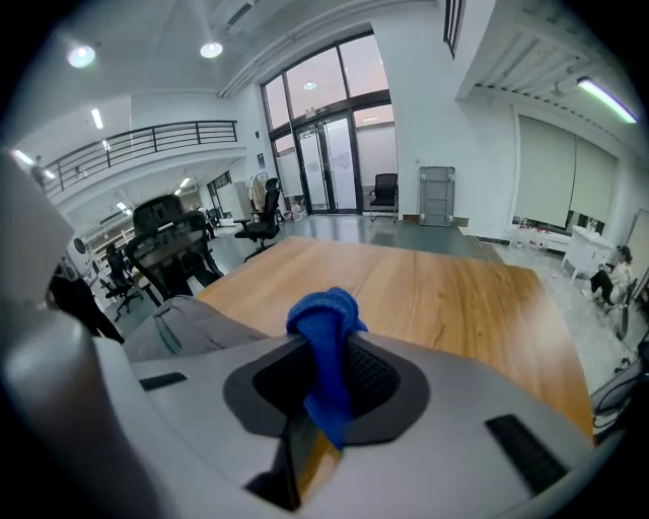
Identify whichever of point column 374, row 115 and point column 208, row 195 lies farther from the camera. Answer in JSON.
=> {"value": "point column 208, row 195"}
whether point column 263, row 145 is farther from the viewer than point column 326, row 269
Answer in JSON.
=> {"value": true}
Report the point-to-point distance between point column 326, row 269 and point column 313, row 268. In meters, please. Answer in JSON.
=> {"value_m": 0.04}
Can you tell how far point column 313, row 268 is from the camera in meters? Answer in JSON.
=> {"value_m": 0.47}
